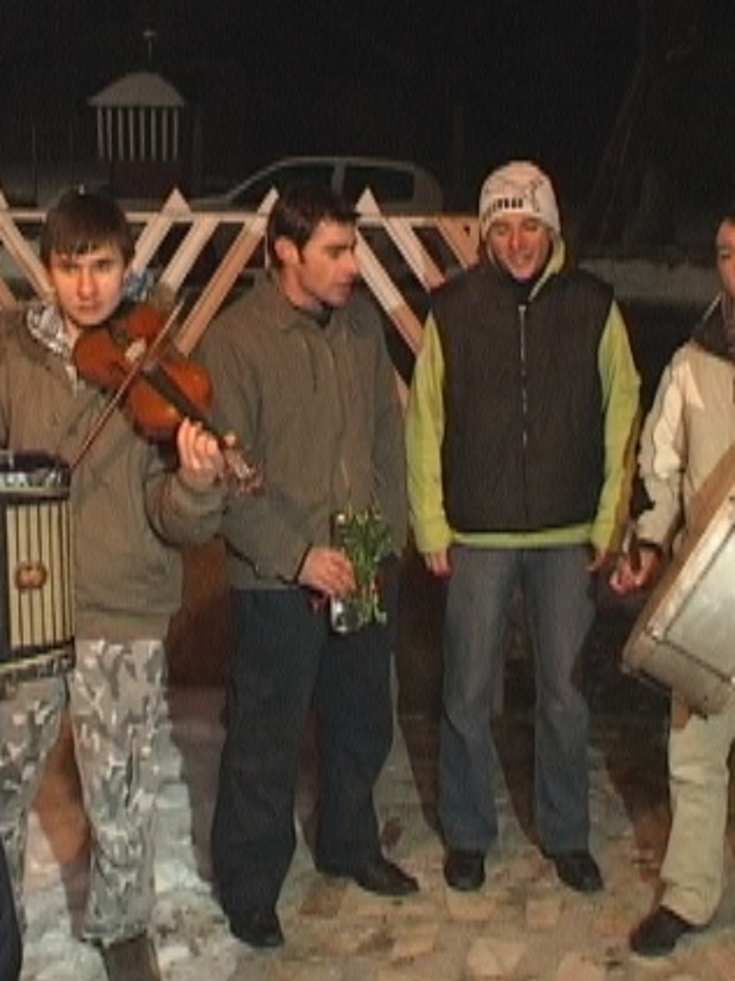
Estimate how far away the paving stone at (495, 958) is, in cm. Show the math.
Endpoints: (466, 954), (524, 954)
True span ≈ 14.5 cm
Span in pixels = 524 - 466 = 58 px
Focal length ≈ 1900 px
Distance from the camera = focal length · true span / span in pixels = 1900 · 14.5 / 58 = 475.0 cm
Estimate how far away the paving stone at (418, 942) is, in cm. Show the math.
Endpoints: (391, 949), (439, 934)
True span ≈ 12.7 cm
Span in pixels = √((439 - 391)² + (949 - 934)²) = 50 px
Distance from the camera = focal length · true span / span in pixels = 1900 · 12.7 / 50 = 482.6 cm
